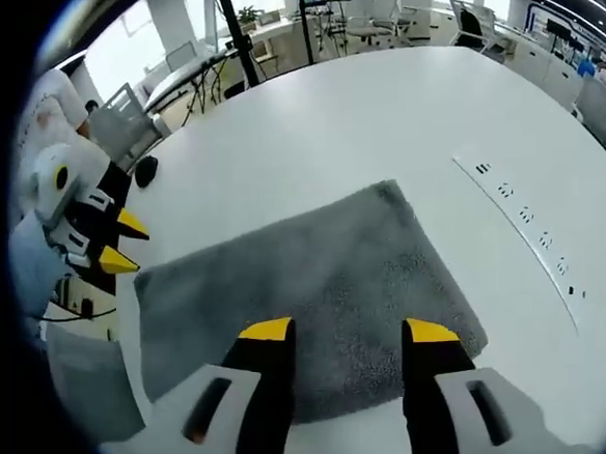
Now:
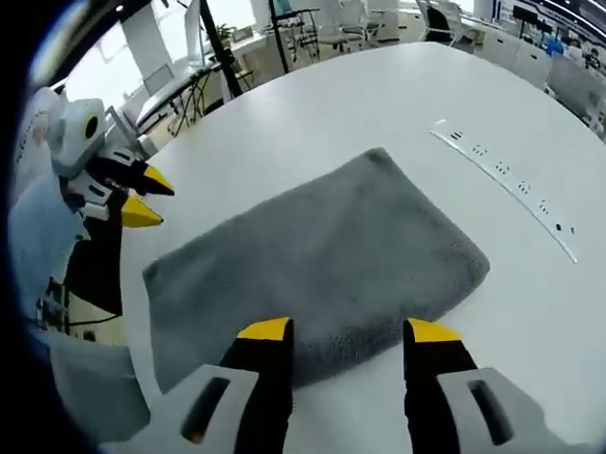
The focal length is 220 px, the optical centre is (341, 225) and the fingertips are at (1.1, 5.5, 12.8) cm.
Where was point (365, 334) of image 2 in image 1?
[364, 378]
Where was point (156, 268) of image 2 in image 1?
[146, 279]
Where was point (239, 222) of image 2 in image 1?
[224, 251]
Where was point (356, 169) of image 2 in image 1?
[362, 203]
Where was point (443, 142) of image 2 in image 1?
[467, 175]
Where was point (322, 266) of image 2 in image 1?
[319, 308]
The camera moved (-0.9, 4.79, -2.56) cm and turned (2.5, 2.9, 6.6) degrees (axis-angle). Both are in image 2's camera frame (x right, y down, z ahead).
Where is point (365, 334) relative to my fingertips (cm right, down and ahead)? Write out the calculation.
In image 1: (364, 378)
Lens distortion: too large to triangulate
Depth by eye ≈ 15.1 cm
Right of the camera ≈ 1.8 cm
Down from the camera ≈ 8.2 cm
Offset = (right, down, depth) − fingertips = (1.8, 8.2, 15.1) − (1.1, 5.5, 12.8) = (0.7, 2.7, 2.3) cm
If I closed now, would that point be between the fingertips? no
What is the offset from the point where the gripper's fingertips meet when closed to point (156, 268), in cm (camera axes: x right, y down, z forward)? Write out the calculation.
In image 1: (146, 279)
Lens distortion: too large to triangulate
Depth by eye ≈ 20.3 cm
Right of the camera ≈ -23.8 cm
Down from the camera ≈ 5.6 cm
Offset = (right, down, depth) − fingertips = (-23.8, 5.6, 20.3) − (1.1, 5.5, 12.8) = (-24.9, 0.1, 7.5) cm
If I closed now, would that point be between the fingertips? no
